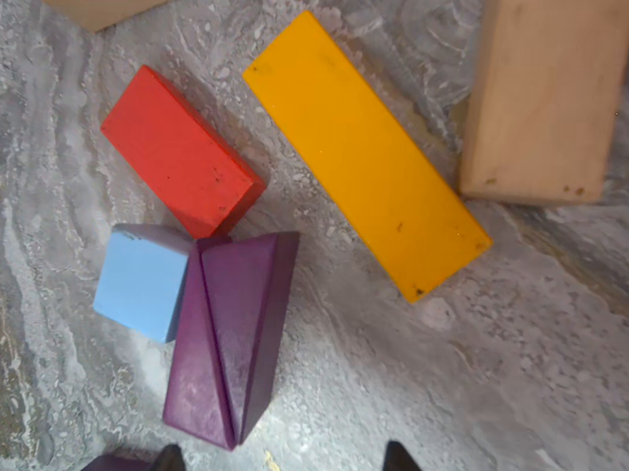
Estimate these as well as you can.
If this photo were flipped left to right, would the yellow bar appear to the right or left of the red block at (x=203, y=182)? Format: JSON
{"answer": "left"}
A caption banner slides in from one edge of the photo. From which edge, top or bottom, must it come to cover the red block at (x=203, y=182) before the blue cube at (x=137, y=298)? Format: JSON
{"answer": "top"}
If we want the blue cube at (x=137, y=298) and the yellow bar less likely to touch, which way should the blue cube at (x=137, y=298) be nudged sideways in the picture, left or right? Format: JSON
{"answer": "left"}
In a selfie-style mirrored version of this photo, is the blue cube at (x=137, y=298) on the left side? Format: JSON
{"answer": "no"}
